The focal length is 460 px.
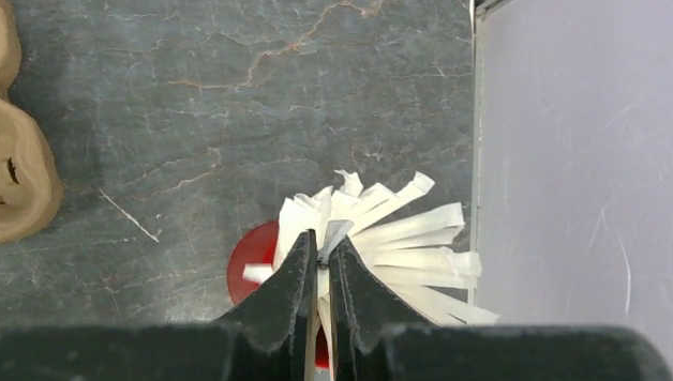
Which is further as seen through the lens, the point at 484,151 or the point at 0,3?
the point at 484,151

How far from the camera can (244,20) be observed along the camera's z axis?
0.470 meters

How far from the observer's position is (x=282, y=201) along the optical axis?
0.469m

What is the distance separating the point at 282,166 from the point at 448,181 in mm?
202

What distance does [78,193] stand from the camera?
1.312 feet

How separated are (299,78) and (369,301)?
0.425 meters

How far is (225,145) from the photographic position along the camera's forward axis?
45.3 cm

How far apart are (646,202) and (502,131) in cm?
20.4

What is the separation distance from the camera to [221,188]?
447mm

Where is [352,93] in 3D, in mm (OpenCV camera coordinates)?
(17, -107, 510)

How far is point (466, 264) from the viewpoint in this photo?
0.289 m

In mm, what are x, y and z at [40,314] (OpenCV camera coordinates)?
(-249, 104, 382)

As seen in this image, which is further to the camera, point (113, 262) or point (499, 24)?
point (499, 24)

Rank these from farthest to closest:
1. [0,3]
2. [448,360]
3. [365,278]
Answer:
[0,3] → [365,278] → [448,360]

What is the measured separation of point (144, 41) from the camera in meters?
0.431

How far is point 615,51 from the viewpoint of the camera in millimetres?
449

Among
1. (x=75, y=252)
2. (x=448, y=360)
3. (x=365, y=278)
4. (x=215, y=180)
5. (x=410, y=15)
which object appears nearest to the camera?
(x=448, y=360)

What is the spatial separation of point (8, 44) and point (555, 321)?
0.546m

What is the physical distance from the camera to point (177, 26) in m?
0.444

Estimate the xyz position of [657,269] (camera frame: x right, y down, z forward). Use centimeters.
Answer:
(27.2, 6.7, 39.3)

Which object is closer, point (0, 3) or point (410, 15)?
point (0, 3)

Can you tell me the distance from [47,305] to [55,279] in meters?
0.022

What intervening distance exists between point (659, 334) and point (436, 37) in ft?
1.247
